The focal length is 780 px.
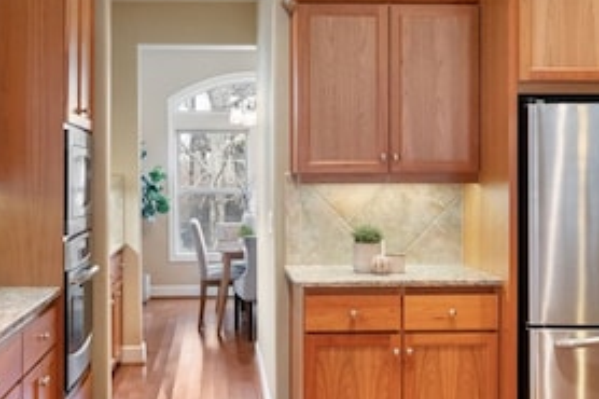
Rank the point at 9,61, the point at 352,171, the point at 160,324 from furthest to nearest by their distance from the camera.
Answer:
the point at 160,324
the point at 352,171
the point at 9,61

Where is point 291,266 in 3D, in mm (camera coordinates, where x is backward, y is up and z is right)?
(-4130, -353, -45)

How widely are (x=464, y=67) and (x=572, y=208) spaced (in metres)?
0.87

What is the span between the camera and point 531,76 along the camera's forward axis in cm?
354

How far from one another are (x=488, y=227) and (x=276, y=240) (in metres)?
1.07

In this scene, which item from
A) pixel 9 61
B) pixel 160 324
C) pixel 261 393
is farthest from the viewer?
pixel 160 324

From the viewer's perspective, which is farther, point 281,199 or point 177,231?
point 177,231

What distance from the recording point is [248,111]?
8947 mm

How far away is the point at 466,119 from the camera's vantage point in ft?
12.8

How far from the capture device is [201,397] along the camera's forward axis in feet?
16.1

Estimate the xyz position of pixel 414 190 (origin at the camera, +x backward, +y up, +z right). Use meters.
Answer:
(-4.19, 0.05, 0.61)

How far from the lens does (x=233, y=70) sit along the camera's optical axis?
9468 mm

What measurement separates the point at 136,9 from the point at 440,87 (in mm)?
3328

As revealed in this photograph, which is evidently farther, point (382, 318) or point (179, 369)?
point (179, 369)

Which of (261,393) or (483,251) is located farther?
(261,393)

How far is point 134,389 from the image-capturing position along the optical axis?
5.08 metres

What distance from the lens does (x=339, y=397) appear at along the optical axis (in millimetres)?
3618

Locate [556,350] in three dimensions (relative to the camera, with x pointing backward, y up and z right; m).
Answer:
(-3.56, -0.67, 1.14)

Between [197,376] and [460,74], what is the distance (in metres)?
2.86

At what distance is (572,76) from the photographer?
140 inches

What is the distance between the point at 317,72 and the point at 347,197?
28.3 inches

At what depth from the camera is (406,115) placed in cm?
387

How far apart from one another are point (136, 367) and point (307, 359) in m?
2.46
